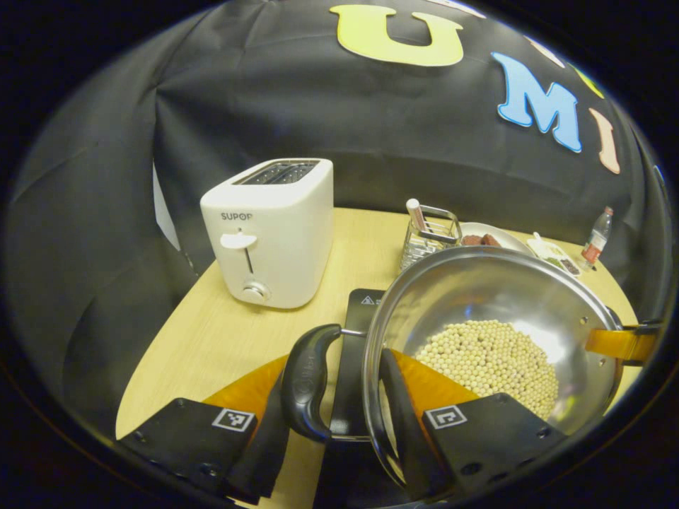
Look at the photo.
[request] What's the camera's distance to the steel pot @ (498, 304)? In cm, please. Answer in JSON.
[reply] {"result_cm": 22.6}
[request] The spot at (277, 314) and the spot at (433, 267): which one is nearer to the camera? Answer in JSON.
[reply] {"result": "spot at (433, 267)"}
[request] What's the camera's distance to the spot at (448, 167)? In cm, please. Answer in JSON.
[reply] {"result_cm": 48.2}
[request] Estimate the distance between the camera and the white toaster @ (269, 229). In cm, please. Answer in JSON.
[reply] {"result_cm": 21.9}
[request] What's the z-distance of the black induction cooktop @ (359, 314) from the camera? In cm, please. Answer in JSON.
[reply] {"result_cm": 24.6}
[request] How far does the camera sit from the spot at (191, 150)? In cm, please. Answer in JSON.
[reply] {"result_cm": 46.4}
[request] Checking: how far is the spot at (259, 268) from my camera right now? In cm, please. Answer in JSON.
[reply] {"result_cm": 25.4}
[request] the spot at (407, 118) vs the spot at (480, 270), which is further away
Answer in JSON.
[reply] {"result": "spot at (407, 118)"}
